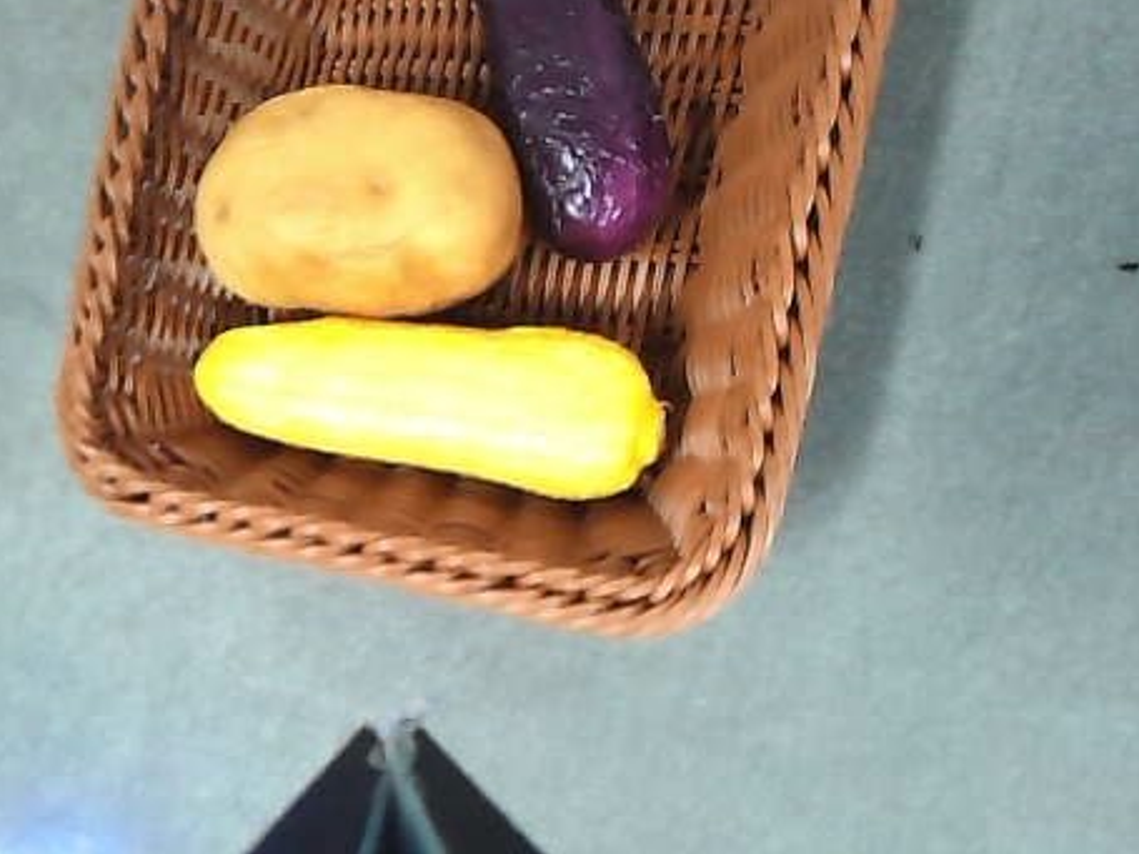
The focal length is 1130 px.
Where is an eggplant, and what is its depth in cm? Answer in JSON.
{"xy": [566, 78], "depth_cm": 28.8}
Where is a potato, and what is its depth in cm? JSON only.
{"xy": [356, 201], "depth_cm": 28.3}
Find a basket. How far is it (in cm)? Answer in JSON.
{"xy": [764, 311], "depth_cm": 26.6}
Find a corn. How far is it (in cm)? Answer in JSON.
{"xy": [431, 406], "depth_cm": 29.5}
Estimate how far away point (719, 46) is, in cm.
32.1
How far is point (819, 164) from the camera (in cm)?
26.2
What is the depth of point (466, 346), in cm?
29.5
